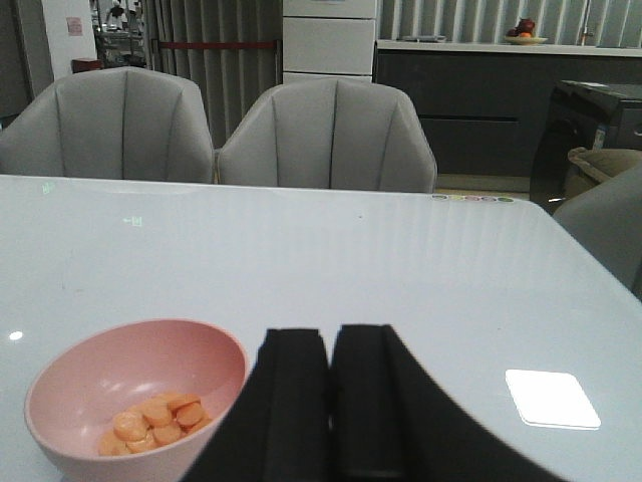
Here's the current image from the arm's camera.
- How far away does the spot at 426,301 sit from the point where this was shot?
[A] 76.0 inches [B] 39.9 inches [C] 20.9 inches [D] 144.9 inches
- C
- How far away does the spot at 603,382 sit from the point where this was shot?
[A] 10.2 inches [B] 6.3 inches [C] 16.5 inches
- C
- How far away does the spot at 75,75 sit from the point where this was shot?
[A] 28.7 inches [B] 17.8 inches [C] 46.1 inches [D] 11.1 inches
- C
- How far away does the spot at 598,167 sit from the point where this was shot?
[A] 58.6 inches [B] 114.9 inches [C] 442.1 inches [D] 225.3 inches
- A
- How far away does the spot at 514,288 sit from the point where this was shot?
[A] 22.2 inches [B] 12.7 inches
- A
